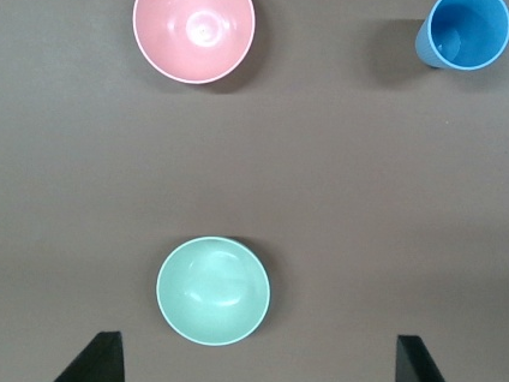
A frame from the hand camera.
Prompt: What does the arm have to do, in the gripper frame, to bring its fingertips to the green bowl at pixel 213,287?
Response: 9.0cm left, 13.3cm down, 42.0cm forward

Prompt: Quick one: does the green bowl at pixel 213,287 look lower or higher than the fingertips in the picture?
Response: Higher

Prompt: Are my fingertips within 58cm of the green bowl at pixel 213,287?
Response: Yep

